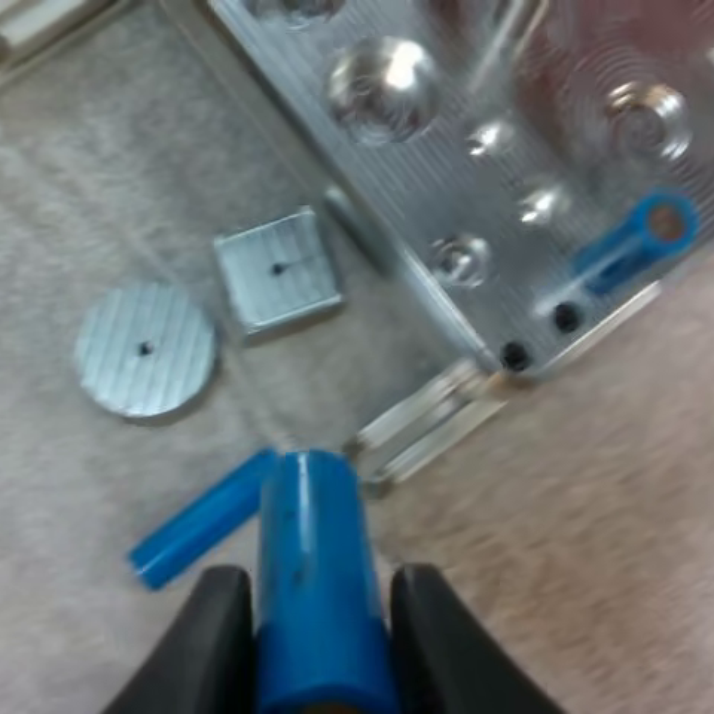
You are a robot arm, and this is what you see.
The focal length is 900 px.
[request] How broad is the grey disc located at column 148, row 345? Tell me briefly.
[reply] Around 5.0cm, I'd say.
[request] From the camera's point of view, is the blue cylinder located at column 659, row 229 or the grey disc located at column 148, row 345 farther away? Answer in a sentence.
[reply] That's the grey disc.
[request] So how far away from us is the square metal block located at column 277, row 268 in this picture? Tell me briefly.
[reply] Somewhere near 33.3cm.
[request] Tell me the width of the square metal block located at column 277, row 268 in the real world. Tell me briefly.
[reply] Maybe 3.9cm.
